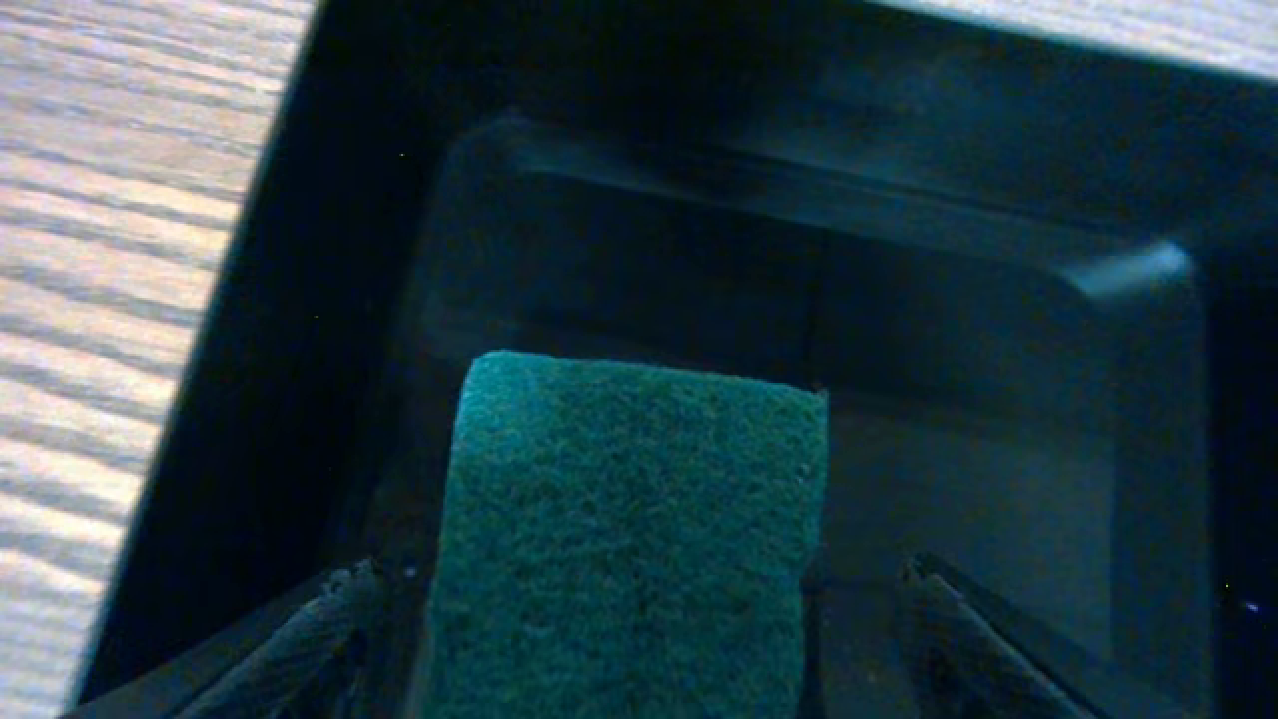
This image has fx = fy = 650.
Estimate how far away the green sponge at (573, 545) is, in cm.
9.0
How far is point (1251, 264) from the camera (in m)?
0.13
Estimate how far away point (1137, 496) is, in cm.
13.1
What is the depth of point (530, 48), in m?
0.13
